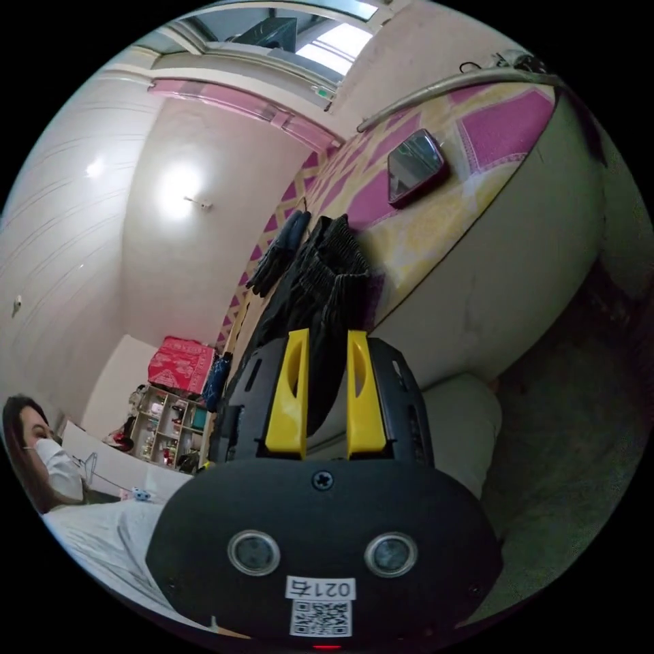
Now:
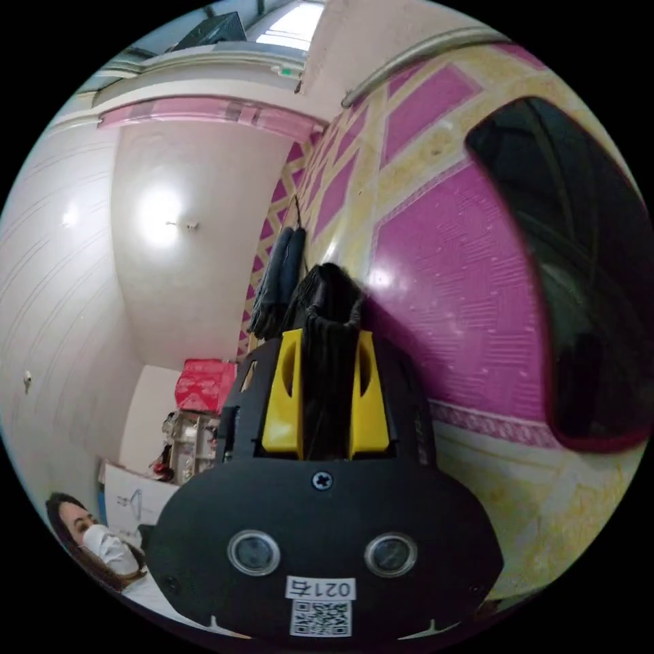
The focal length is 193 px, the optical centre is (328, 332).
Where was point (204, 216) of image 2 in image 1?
[218, 199]
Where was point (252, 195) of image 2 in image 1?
[266, 190]
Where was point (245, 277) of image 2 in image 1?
[242, 264]
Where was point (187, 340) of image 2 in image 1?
[173, 315]
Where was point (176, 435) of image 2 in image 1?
[142, 408]
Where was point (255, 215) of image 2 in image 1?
[263, 209]
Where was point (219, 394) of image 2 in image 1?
[192, 374]
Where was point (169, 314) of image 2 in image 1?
[162, 285]
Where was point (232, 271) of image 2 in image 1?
[231, 256]
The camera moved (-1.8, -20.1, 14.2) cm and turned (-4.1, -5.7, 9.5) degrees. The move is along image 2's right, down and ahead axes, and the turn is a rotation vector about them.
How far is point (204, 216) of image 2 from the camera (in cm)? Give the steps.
In image 1: (218, 199)
Lens distortion: too large to triangulate
Estimated depth ~ 156.8 cm
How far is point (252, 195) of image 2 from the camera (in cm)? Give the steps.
In image 1: (266, 190)
Lens distortion: too large to triangulate
Estimated depth ~ 154.7 cm
